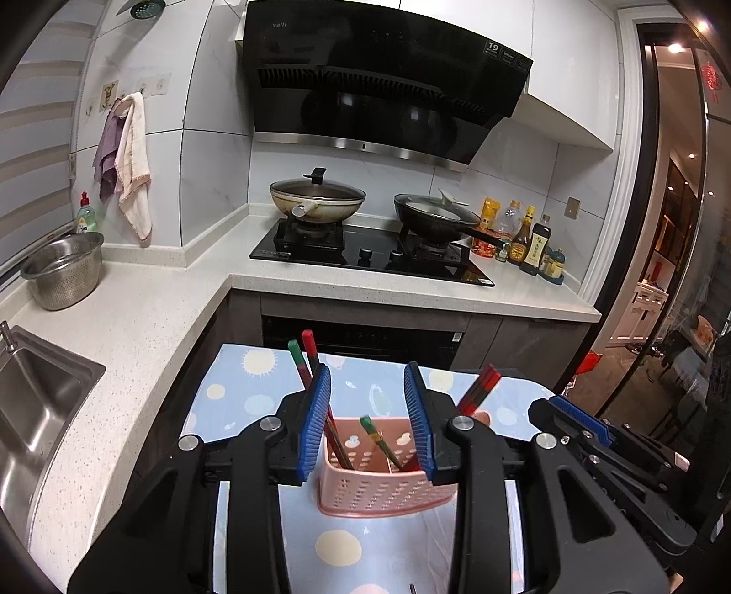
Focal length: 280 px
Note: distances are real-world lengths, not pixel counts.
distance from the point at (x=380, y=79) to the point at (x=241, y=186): 66.8 centimetres.
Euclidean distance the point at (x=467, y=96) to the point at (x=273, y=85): 65.1 centimetres.
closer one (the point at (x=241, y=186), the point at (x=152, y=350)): The point at (x=152, y=350).
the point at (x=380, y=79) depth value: 68.2 centimetres.
